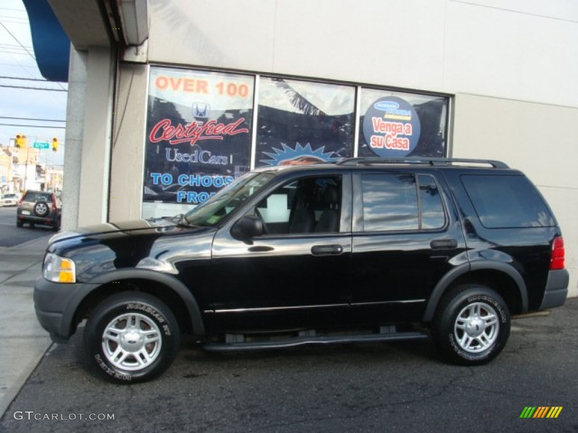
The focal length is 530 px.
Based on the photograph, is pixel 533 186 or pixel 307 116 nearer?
pixel 533 186

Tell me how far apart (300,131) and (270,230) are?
161 inches

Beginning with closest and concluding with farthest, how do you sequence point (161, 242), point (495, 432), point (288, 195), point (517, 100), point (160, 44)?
point (495, 432), point (161, 242), point (288, 195), point (160, 44), point (517, 100)

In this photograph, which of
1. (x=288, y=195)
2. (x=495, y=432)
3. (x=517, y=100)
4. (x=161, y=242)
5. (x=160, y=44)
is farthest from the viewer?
(x=517, y=100)

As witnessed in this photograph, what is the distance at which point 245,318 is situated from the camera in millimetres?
4438

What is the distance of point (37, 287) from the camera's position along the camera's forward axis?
14.1 feet

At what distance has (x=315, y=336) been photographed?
183 inches

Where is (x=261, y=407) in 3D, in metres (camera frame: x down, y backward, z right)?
(1.43, -3.98, -0.20)

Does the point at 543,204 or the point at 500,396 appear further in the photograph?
the point at 543,204

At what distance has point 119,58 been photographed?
7984mm

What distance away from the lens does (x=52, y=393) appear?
13.6 feet

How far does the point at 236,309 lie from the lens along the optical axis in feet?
14.5

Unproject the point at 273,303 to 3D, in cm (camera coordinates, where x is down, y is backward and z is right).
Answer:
(73, -447, -13)

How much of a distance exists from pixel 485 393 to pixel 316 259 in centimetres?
176

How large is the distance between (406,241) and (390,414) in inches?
60.1

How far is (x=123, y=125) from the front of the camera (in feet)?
26.7

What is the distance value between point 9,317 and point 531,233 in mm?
5927

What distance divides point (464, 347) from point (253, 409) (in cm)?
214

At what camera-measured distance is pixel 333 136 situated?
9000 millimetres

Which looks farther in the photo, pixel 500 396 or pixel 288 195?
pixel 288 195

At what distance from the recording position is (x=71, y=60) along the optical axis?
845cm

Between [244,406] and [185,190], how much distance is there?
491cm

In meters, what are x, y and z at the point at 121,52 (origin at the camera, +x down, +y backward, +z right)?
(-2.45, -7.95, -2.51)
